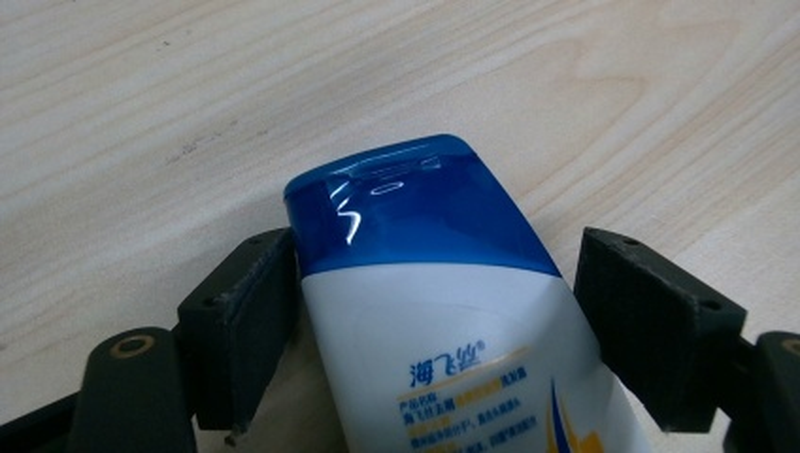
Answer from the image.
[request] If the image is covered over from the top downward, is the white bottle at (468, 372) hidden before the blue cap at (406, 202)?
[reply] No.
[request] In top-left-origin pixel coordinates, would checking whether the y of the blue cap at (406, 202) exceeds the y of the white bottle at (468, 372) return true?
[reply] No.
